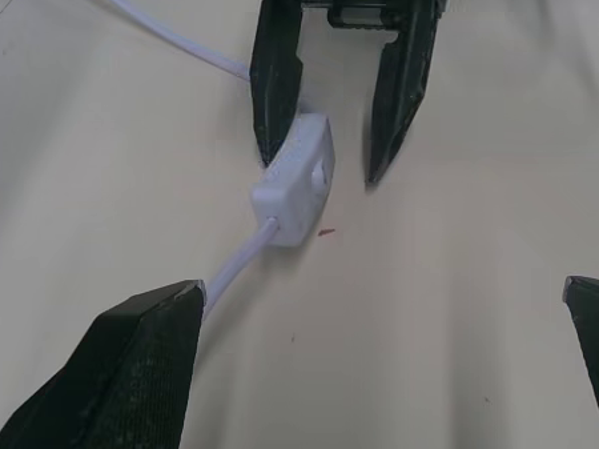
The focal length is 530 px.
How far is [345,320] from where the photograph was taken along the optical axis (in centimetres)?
18.9

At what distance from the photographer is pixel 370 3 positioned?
0.216m

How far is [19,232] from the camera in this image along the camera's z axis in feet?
0.812

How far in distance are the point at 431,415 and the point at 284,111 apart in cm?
13.3

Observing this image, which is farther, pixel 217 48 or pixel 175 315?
pixel 217 48

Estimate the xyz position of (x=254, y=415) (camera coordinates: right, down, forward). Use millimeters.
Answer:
(-15, 64, 176)

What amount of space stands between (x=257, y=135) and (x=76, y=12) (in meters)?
0.190

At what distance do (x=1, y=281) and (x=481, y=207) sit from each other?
204 mm

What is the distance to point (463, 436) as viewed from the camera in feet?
0.520

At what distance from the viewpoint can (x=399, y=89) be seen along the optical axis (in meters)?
0.198

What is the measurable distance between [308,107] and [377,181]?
58 mm

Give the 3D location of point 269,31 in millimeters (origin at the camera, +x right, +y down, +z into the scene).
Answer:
(-12, -79, 221)

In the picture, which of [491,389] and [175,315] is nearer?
[175,315]

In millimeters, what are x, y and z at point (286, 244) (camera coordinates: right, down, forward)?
(-5, 8, 202)

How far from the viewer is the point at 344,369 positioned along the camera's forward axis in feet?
0.587

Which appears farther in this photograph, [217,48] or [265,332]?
[217,48]

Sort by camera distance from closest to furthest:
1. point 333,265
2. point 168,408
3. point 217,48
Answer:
point 168,408, point 333,265, point 217,48

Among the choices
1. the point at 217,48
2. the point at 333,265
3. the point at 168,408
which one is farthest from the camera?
the point at 217,48

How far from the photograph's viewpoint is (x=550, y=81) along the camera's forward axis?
0.237 meters

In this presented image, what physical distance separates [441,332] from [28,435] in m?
0.144

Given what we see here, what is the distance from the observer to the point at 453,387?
168 millimetres

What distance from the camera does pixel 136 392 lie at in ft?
0.233
